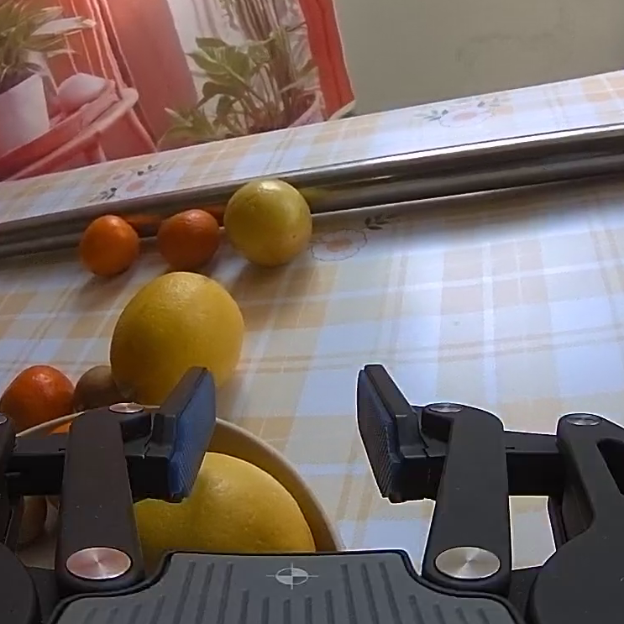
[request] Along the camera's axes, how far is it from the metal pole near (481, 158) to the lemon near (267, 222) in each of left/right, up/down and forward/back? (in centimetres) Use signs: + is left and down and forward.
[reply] [+11.6, +3.5, -0.4]
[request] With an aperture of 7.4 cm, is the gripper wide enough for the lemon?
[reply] yes
